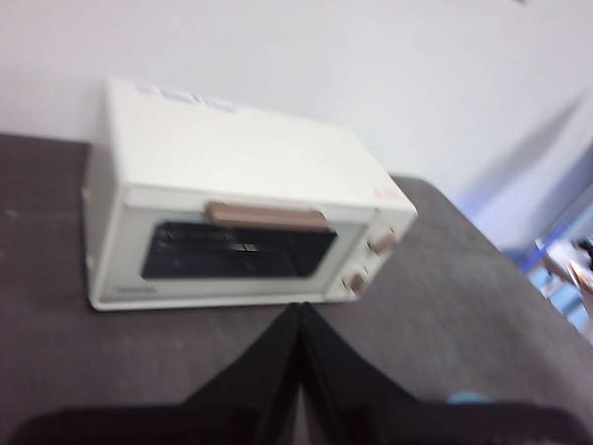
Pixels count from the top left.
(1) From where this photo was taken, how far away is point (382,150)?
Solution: 1068mm.
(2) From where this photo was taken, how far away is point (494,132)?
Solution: 1193mm.
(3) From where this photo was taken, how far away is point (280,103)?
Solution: 855mm.
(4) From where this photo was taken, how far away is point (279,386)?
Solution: 88mm.
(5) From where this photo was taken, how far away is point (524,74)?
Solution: 1070mm.
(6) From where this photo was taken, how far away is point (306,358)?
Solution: 105mm.
